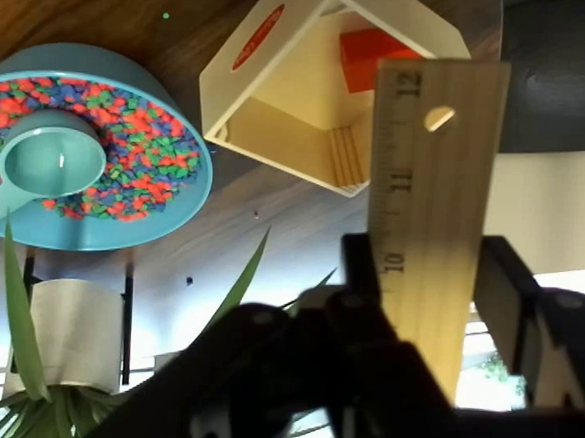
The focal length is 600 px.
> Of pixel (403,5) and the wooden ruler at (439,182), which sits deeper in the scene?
pixel (403,5)
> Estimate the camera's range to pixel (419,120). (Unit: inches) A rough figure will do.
6 in
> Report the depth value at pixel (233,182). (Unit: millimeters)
530 mm
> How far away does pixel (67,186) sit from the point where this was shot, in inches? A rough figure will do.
16 in
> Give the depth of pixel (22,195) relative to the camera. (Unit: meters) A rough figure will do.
0.40 m
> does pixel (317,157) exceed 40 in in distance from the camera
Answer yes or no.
no
